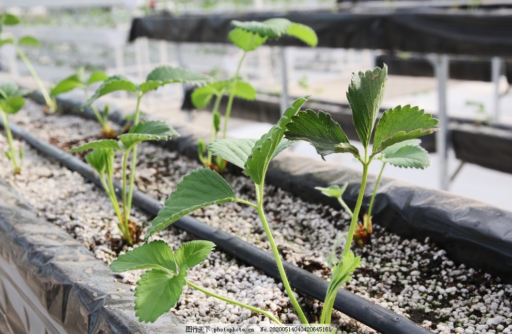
- What's the range from the camera to the plant petiole at (277, 255)?
- Roughly 482mm
- What is the maximum extent of the green stem at (350, 240)?
- Roughly 113mm
- How long is the plant petiole at (277, 255) please?
- Roughly 94mm
